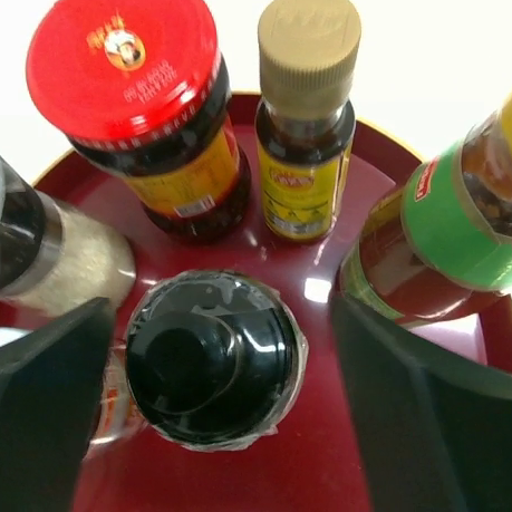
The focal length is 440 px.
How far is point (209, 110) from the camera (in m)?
0.150
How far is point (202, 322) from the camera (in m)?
0.112
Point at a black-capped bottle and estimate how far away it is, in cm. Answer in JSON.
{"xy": [212, 356], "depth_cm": 10.9}
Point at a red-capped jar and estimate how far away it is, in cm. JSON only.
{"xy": [124, 46], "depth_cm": 14.2}
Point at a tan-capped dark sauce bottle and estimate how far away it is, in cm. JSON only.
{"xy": [308, 44], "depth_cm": 11.5}
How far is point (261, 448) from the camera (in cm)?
23.2
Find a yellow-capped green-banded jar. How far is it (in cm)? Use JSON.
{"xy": [502, 200], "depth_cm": 8.4}
